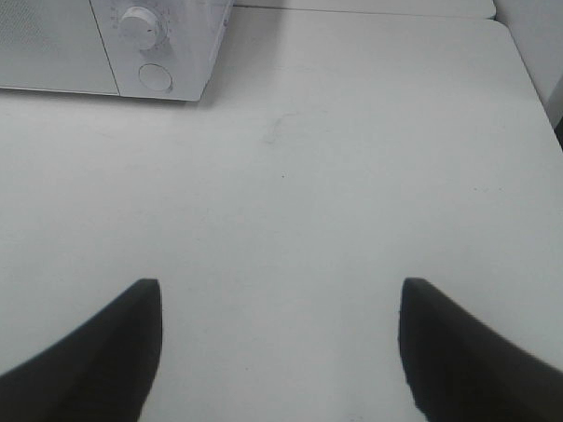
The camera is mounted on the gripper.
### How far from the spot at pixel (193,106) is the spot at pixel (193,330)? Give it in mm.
Approximately 274 mm.

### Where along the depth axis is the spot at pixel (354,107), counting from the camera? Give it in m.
Roughly 0.536 m.

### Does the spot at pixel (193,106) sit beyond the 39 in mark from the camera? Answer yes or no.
No.

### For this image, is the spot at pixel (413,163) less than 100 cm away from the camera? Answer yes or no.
Yes.

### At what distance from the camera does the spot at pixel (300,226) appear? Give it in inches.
Looks like 16.9 in.

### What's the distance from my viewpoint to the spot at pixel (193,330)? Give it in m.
Its depth is about 0.369 m.

